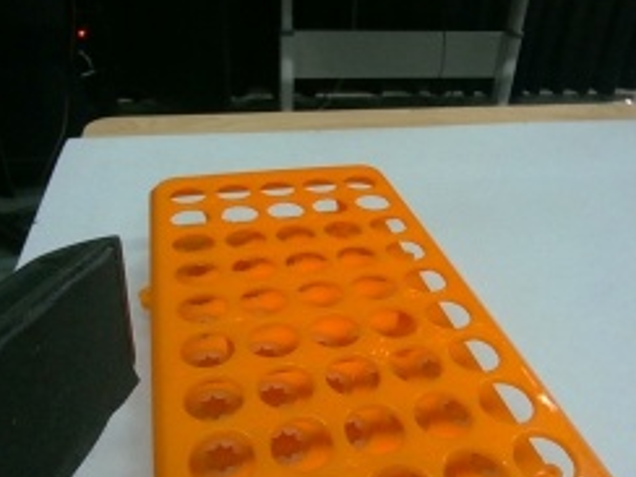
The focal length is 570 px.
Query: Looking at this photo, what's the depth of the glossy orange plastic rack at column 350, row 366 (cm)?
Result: 19.4 cm
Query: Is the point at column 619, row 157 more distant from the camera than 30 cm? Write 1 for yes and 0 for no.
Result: 1
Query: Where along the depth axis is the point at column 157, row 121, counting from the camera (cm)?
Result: 54.7 cm
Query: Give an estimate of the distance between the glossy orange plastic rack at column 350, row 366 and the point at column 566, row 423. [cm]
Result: 7.2 cm
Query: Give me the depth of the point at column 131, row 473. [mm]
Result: 212 mm
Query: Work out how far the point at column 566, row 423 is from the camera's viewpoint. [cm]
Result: 17.3 cm
